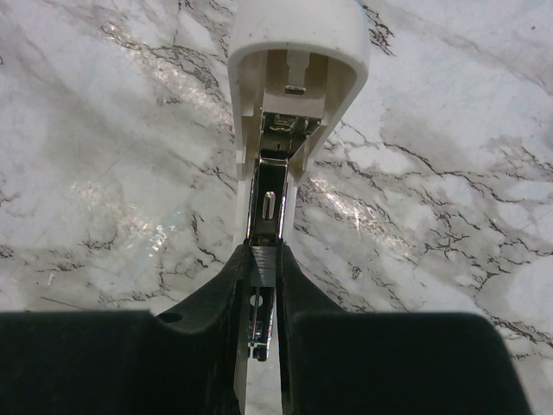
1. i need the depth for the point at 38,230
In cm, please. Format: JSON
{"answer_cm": 17.4}
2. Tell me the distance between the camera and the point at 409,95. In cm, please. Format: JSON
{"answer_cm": 17.8}
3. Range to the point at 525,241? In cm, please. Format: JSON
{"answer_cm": 19.3}
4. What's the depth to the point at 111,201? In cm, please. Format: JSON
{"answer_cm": 17.4}
